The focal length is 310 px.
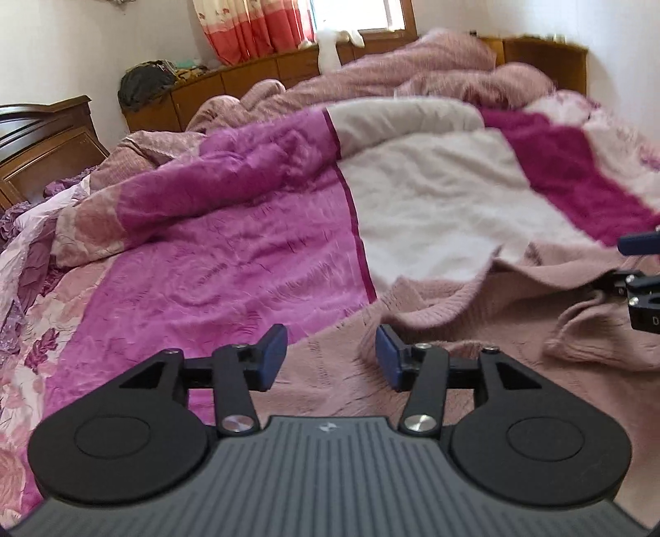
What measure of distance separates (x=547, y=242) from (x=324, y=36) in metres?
2.03

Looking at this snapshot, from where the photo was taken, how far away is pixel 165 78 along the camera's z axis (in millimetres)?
1668

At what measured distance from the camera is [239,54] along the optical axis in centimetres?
183.7

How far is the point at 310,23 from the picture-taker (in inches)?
72.11

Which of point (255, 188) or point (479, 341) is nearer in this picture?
point (479, 341)

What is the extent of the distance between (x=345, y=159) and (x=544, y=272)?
37.4cm

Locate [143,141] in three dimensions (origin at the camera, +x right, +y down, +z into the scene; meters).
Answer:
(-0.474, -0.300, 0.637)

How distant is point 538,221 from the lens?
0.32m

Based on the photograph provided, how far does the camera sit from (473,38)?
740mm

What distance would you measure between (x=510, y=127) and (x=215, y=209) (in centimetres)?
51.6

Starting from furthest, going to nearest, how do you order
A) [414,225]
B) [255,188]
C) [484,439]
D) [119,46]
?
[119,46] → [255,188] → [414,225] → [484,439]

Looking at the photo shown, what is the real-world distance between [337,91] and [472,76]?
14.63 inches

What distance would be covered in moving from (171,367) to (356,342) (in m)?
0.17

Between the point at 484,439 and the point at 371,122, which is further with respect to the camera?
the point at 371,122

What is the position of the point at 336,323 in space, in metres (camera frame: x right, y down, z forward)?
(0.005, 0.054, 0.261)

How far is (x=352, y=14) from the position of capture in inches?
75.23

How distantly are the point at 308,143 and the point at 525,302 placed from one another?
404mm

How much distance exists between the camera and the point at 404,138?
1.511 ft

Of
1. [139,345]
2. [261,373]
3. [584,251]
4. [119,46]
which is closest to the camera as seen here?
[261,373]

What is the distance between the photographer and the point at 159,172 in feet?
1.36

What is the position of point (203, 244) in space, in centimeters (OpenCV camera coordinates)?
(-17.8, -2.2, 40.8)

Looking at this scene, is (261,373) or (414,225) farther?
(414,225)

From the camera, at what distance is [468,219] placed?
340 millimetres
